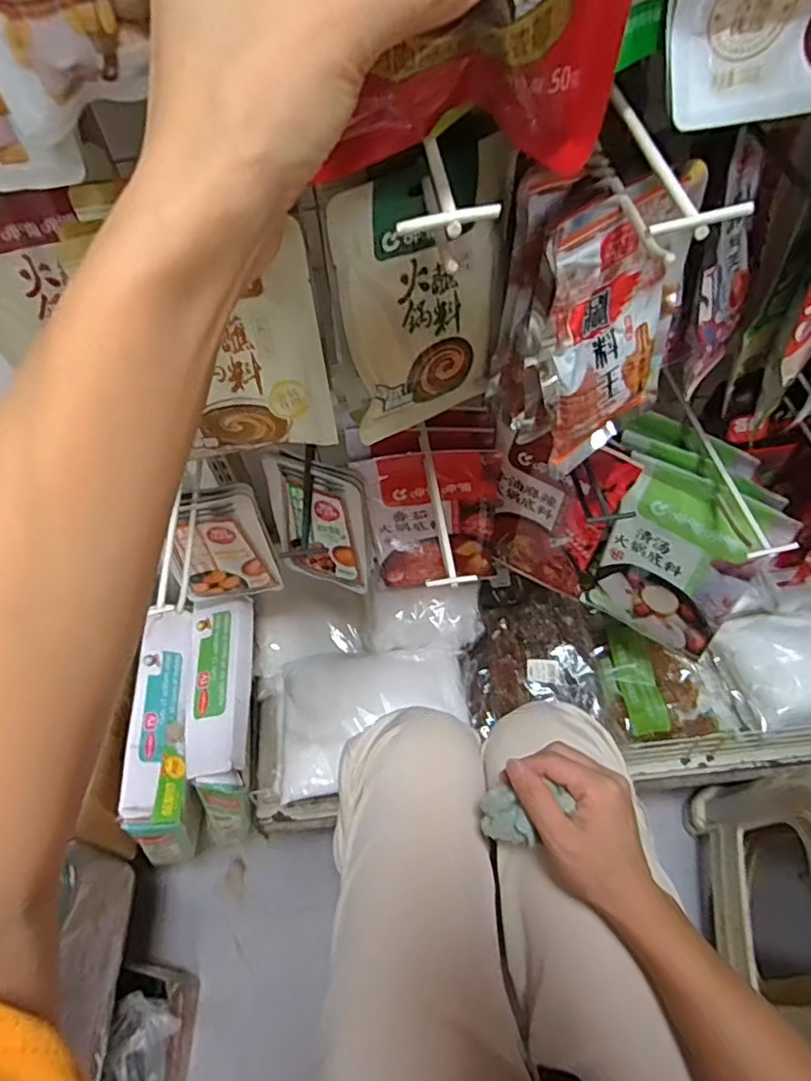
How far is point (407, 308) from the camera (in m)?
0.38
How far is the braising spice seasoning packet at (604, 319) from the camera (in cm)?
39.1
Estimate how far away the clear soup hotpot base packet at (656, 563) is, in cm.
63.4
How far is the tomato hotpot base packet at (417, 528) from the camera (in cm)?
69.5
